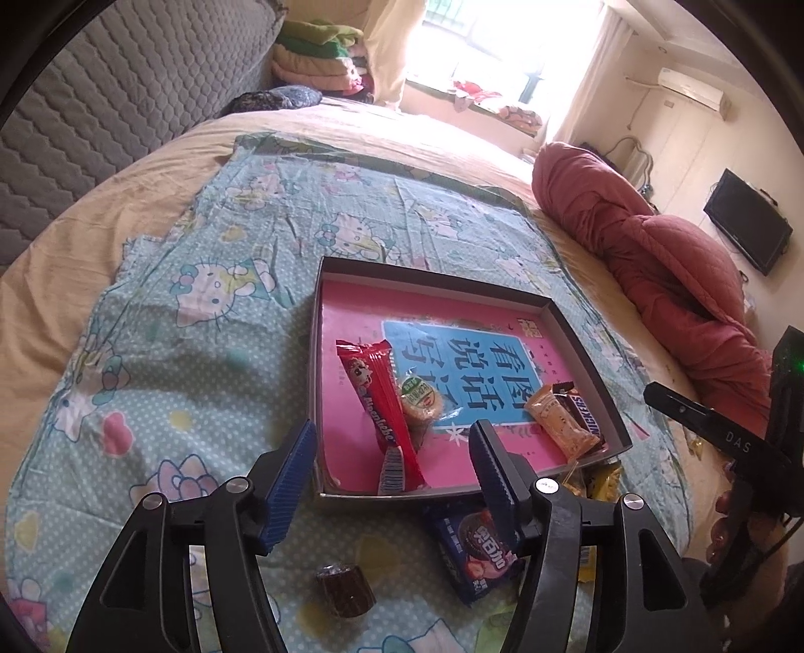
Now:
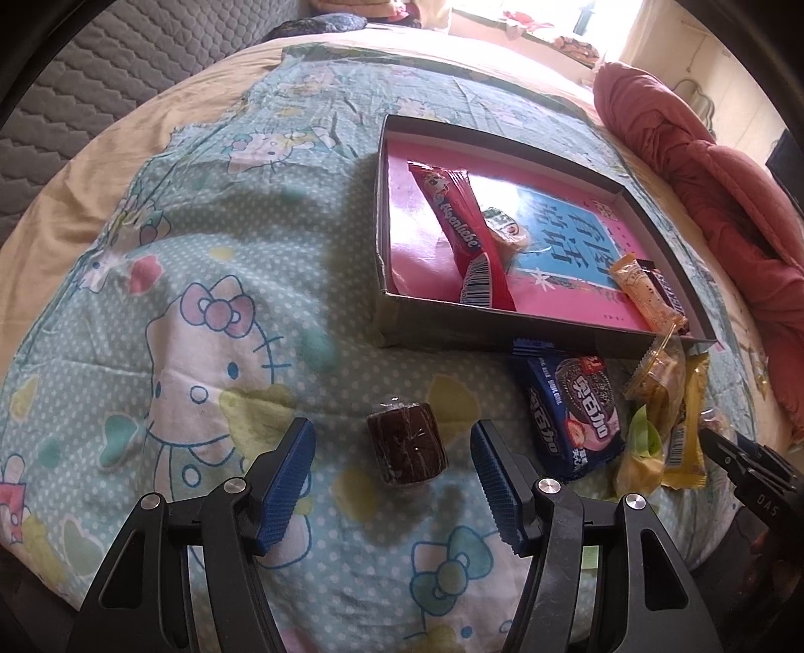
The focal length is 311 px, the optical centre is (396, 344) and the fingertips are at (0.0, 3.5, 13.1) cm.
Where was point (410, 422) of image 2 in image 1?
[345, 582]
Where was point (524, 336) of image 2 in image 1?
[433, 504]
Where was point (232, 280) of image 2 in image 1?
[196, 460]
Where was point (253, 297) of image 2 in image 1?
[216, 478]
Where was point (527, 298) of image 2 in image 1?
[441, 458]
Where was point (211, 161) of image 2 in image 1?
[161, 306]
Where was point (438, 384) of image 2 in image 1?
[365, 542]
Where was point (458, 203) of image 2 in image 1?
[378, 397]
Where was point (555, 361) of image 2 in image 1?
[459, 518]
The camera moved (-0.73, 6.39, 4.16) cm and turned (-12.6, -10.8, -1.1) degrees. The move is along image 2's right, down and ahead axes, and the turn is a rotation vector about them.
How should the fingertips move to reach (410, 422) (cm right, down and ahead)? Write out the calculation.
Match in image 1: (345, 582)
Lens distortion: too large to triangulate
Depth ≈ 10.9 cm
Right of the camera = (x − centre x) × depth / focal length = (410 − 396) × 10.9 / 311 = 0.5 cm
Down from the camera = (y − centre y) × depth / focal length = (422 − 344) × 10.9 / 311 = 2.7 cm
From the fingertips = (right, down, depth) − fingertips = (0.5, 2.7, 10.9) − (0.0, 3.5, 13.1) = (0.5, -0.8, -2.2) cm
Between the fingers? maybe
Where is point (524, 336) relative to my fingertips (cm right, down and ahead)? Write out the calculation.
Match in image 1: (433, 504)
Lens distortion: too large to triangulate
Depth ≈ 14.1 cm
Right of the camera ≈ 6.2 cm
Down from the camera ≈ -0.4 cm
From the fingertips = (right, down, depth) − fingertips = (6.2, -0.4, 14.1) − (0.0, 3.5, 13.1) = (6.2, -3.9, 1.0) cm
Between the fingers? no
